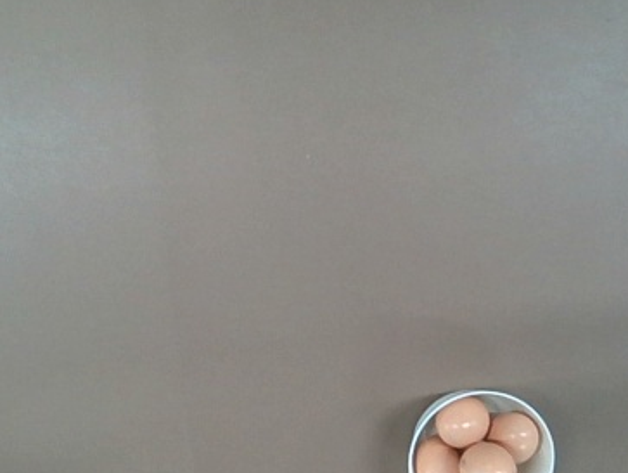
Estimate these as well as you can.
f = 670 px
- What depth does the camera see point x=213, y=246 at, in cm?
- 56.0 cm
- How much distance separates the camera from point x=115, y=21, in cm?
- 55.0 cm
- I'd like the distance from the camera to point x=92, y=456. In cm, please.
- 56.5 cm
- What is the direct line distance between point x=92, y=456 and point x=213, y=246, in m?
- 0.213 m
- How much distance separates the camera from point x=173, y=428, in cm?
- 56.6 cm
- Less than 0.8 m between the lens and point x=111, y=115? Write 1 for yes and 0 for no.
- 1
